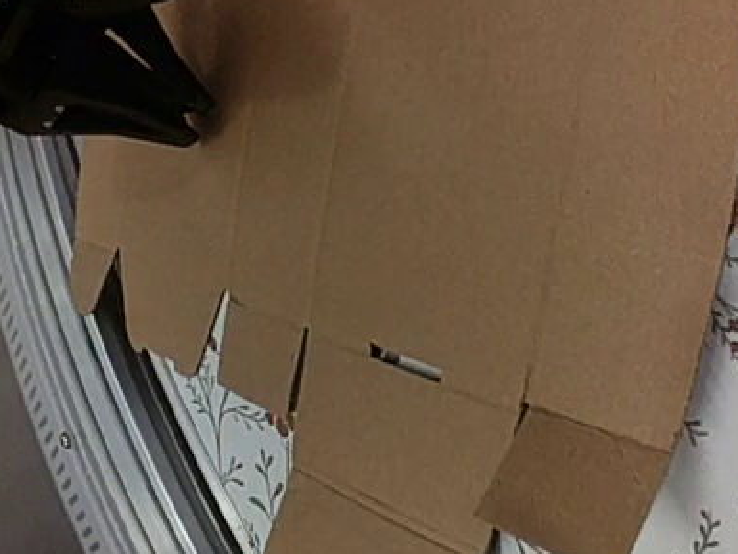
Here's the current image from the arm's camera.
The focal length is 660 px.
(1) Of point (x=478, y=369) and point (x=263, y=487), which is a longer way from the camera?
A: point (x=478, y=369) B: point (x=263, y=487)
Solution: B
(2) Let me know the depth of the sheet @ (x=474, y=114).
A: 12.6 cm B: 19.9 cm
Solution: B
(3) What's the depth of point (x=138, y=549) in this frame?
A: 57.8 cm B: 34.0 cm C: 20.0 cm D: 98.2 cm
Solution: B
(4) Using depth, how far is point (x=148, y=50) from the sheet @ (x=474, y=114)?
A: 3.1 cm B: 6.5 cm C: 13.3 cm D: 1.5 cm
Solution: C
